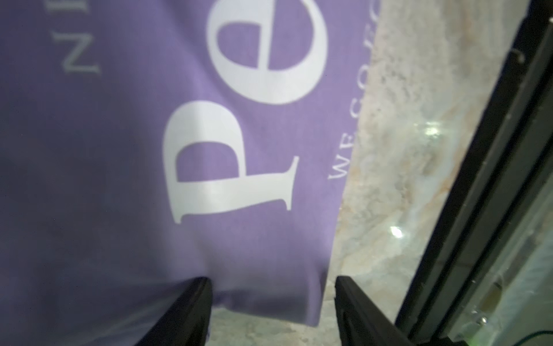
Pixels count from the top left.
[request] What's the camera depth reading for the surface at (382,87)?
[reply] about 0.080 m
[request] What's the camera depth reading for the surface at (346,215)?
[reply] about 0.106 m
[request] What's the camera depth reading for the surface at (189,59)?
[reply] about 0.060 m
[request] What's the camera depth reading for the surface at (486,9)?
[reply] about 0.077 m
[request] What's the camera depth reading for the surface at (204,286)?
[reply] about 0.084 m
[request] What's the camera depth reading for the surface at (274,327)?
[reply] about 0.132 m
[request] Could you estimate how far the surface at (407,252) is from the camera?
[reply] about 0.128 m
